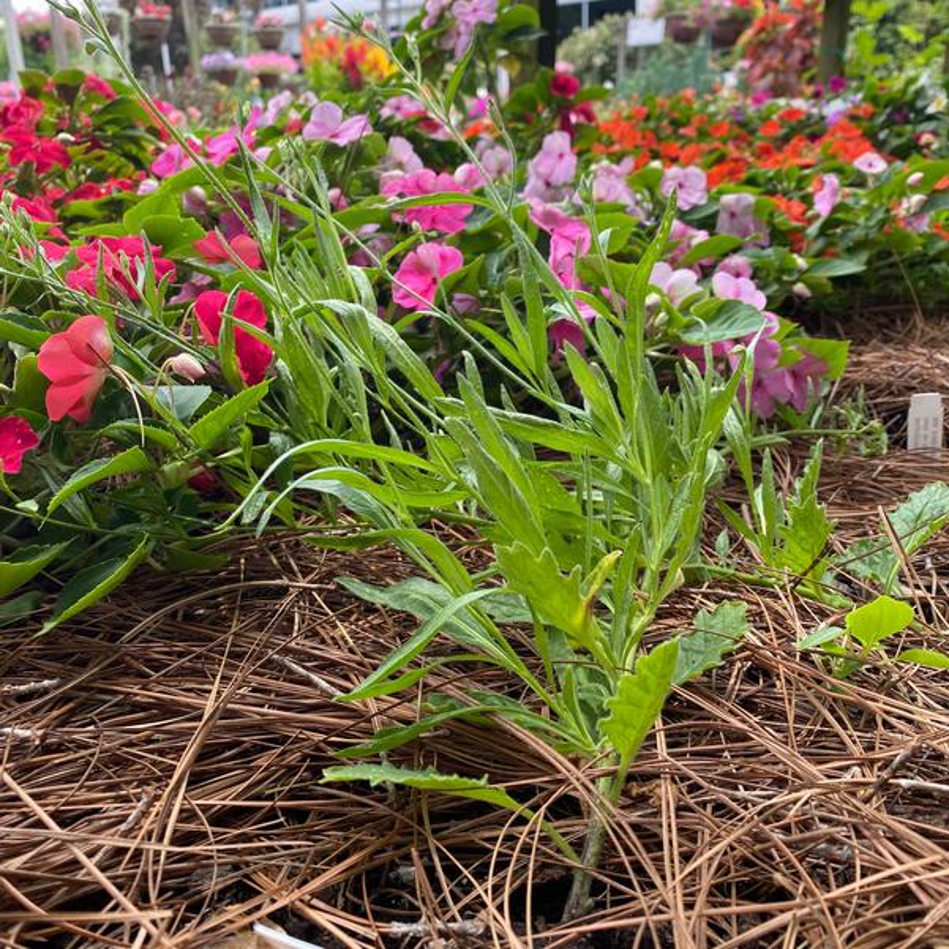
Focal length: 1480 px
Is the narrow green leaf near x=640, y=700 out past 56 cm from the camera?
No.

Give me the range from the camera to the red flower near x=76, y=367.
54.6 cm from the camera.

camera to the pink flower near x=117, y=266 distance pls
I'd estimate 60.3 cm.

Tell me how far into the scene the serrated green leaf near x=422, y=782 sits, measured from the camera.
43.0 cm, roughly.

What's the range from the camera to the plant stem near x=594, y=842?
44.0 cm from the camera.

What depth does the camera see point x=111, y=735 at?
It's 50.3 cm away.

Depth to point x=256, y=700, please.
About 51.3 cm.

